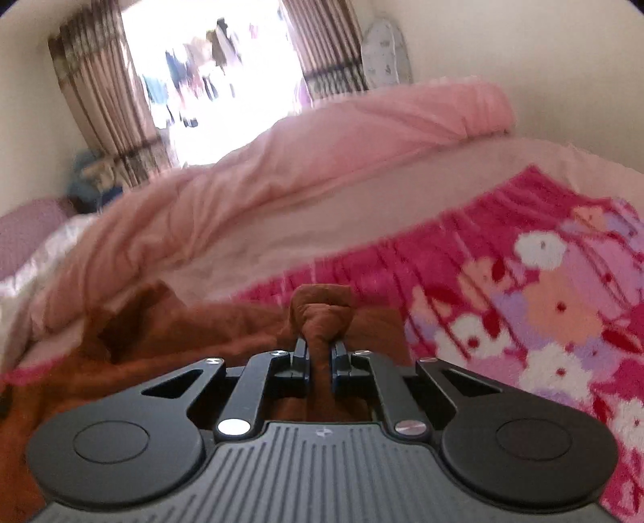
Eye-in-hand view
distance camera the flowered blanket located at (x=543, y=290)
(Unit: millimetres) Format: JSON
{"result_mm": 176}
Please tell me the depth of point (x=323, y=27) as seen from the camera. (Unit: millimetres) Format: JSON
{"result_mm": 1592}
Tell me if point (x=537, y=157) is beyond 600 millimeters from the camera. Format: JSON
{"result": false}
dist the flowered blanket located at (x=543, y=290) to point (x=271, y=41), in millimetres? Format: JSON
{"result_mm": 2689}
